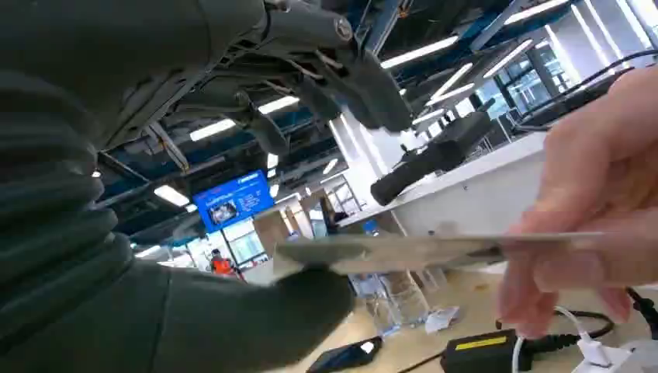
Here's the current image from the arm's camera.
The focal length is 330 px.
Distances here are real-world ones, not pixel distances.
**Next, the distance between point x=432, y=331 and point x=410, y=287.**
97mm

**Next, the distance between point x=422, y=154 and point x=405, y=343.**
346mm

**Next, the distance between point x=406, y=353 and point x=505, y=155.**
399mm

